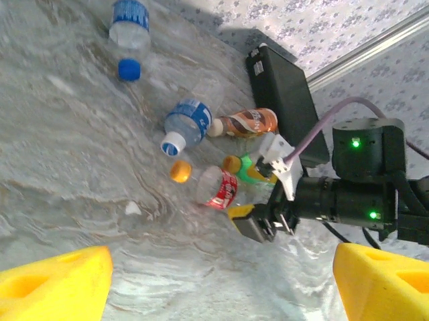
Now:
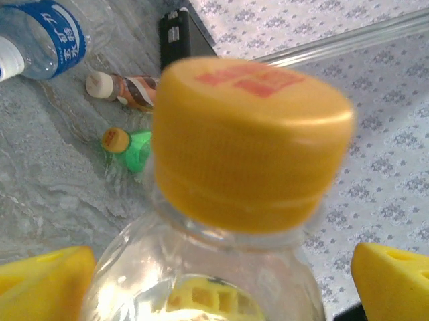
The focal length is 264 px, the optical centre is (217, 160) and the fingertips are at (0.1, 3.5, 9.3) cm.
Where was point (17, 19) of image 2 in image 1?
[180, 120]
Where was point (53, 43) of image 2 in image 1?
[198, 126]
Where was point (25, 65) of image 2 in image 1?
[186, 142]
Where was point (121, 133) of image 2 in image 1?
[234, 158]
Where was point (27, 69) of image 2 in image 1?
[187, 144]
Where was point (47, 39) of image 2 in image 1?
[195, 126]
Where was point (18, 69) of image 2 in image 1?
[183, 145]
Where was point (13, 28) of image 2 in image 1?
[179, 126]
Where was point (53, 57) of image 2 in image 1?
[198, 133]
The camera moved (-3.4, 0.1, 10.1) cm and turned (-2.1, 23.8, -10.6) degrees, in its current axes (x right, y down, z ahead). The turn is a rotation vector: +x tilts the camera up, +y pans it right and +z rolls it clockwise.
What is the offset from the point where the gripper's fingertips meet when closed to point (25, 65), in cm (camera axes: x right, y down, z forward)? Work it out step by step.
Same point in image 1: (186, 142)
Lens distortion: too large to triangulate
Depth by eye ≈ 22.0 cm
Right of the camera ≈ -16.3 cm
Down from the camera ≈ -8.1 cm
Offset = (right, down, depth) − fingertips = (-16.3, -8.1, 22.0) − (0.1, 3.5, 9.3) = (-16.4, -11.6, 12.7) cm
Between the fingers? no
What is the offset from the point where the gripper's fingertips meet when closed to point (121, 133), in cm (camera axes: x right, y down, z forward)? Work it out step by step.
Same point in image 1: (234, 158)
Lens distortion: small
With the camera's turn undone = (234, 158) rotated by (2.1, -23.8, 10.6) degrees = (122, 140)
Shift in y = 140 − 133 = 7 px, too small to triangulate
Depth by eye ≈ 32.0 cm
Right of the camera = (x − centre x) × depth ÷ focal length = (121 − 217) × 32.0 ÷ 264 = -11.6 cm
Down from the camera = (y − centre y) × depth ÷ focal length = (133 − 160) × 32.0 ÷ 264 = -3.3 cm
Offset = (right, down, depth) − fingertips = (-11.6, -3.3, 32.0) − (0.1, 3.5, 9.3) = (-11.7, -6.8, 22.7) cm
Between the fingers? no
